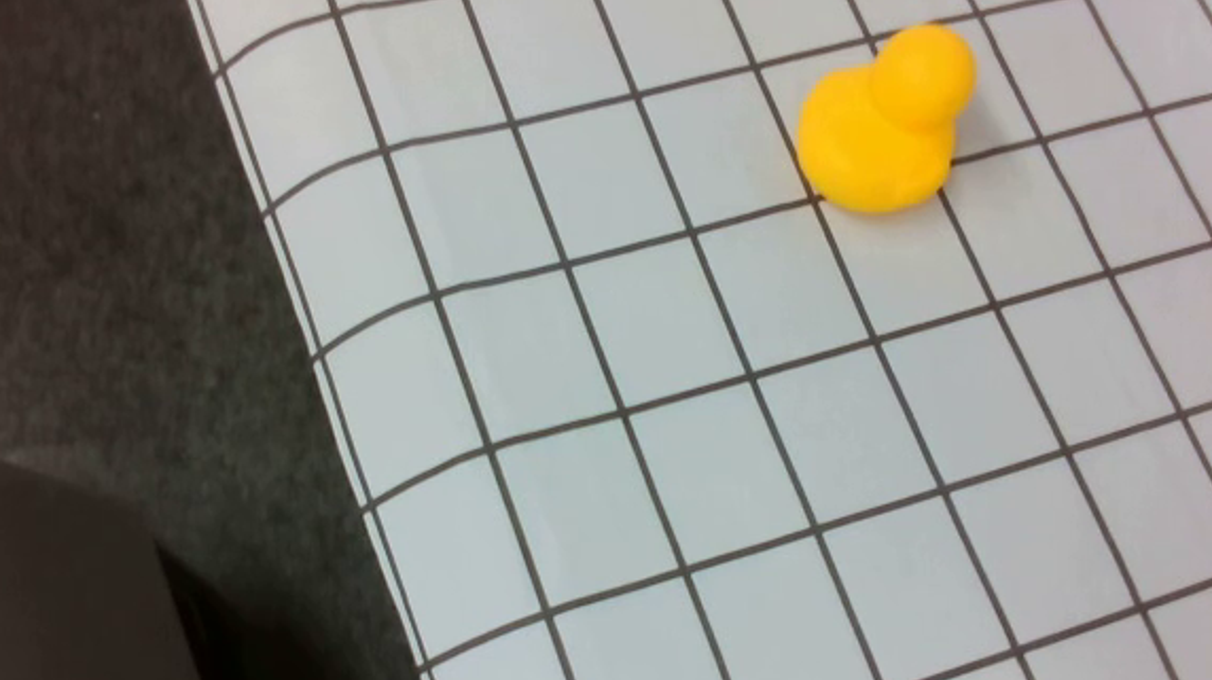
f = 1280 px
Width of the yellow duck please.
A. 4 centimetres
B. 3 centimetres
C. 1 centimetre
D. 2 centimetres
A
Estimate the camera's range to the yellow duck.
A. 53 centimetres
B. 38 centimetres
B
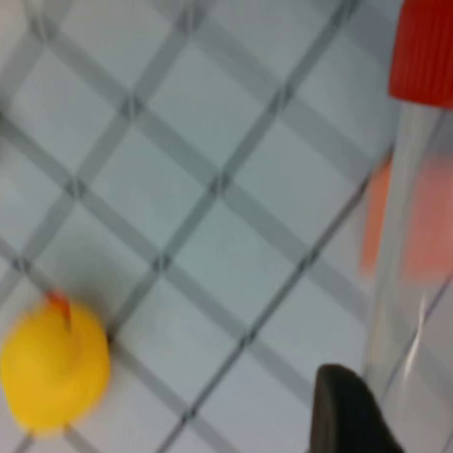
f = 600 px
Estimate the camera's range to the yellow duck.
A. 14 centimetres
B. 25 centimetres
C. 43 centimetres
B
